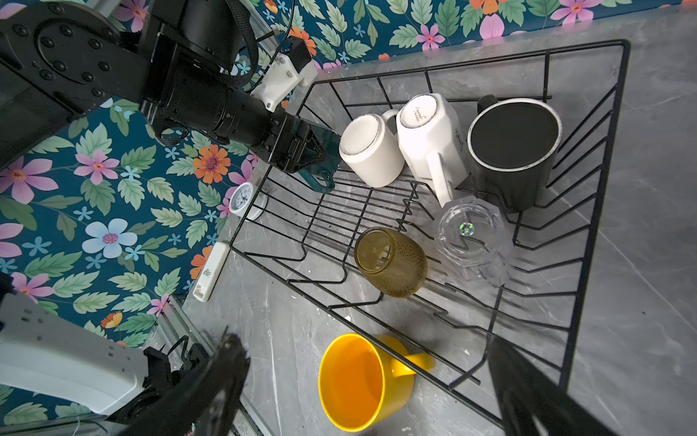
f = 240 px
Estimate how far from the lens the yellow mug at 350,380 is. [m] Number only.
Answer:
0.306
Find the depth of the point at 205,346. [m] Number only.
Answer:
0.525
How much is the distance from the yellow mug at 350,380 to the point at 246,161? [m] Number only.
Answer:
0.682
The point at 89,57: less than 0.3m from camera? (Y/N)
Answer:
Y
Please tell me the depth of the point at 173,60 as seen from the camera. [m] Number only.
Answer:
0.219
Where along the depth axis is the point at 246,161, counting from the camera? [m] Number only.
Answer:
0.771
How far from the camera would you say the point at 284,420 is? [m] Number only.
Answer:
0.375
